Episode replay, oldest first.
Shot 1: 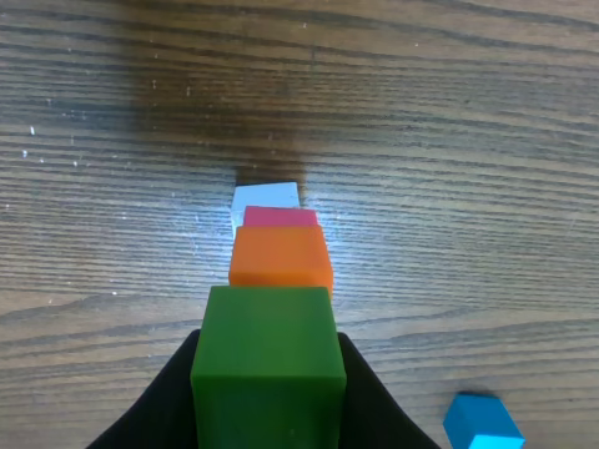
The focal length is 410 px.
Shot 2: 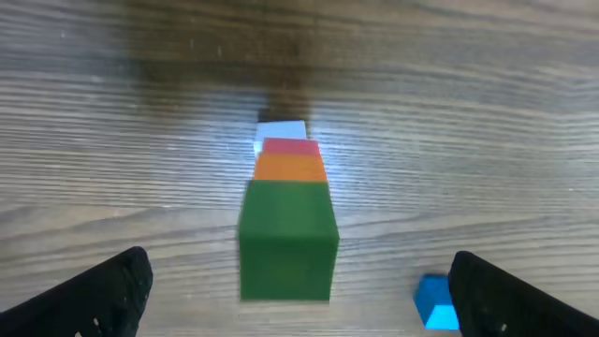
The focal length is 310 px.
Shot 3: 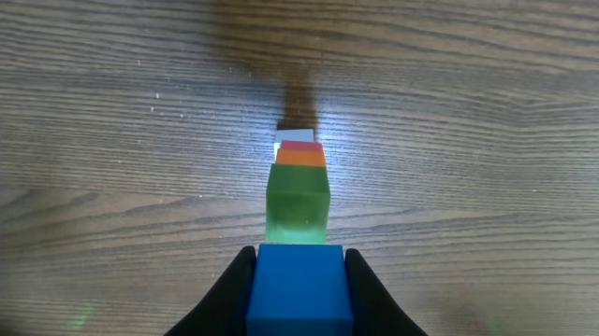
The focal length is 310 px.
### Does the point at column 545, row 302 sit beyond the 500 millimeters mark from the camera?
Nope

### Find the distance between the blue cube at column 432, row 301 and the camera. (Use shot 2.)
215 millimeters

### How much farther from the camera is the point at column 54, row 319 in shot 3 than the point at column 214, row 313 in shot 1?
218 millimeters

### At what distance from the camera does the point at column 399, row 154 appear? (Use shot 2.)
182 millimeters

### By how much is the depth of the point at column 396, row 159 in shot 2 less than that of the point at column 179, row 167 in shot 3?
46 millimeters

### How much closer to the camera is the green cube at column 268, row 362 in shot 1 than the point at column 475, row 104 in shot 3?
137 millimeters

